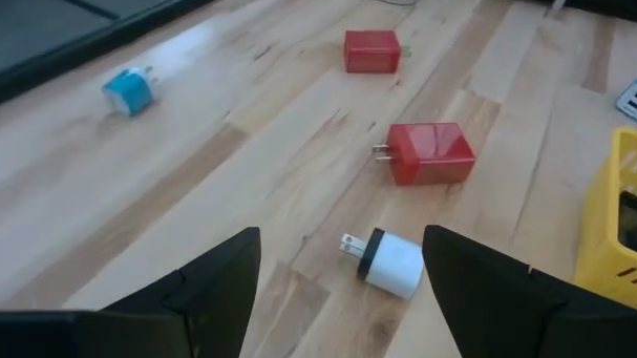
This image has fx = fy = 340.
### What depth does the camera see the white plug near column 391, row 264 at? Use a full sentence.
In this image, the depth of the white plug near column 391, row 264 is roughly 19.8 centimetres.

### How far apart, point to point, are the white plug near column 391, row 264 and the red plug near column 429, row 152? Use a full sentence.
The segment joining the white plug near column 391, row 264 and the red plug near column 429, row 152 has a length of 10.1 centimetres.

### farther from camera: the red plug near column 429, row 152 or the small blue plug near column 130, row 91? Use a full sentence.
Of the red plug near column 429, row 152 and the small blue plug near column 130, row 91, the one farther from the camera is the small blue plug.

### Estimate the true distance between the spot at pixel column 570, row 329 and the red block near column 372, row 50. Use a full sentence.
The distance of the spot at pixel column 570, row 329 from the red block near column 372, row 50 is about 34.2 centimetres.

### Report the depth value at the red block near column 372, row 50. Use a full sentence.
The z-distance from the camera to the red block near column 372, row 50 is 35.6 centimetres.

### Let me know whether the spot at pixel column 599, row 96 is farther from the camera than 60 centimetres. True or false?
false

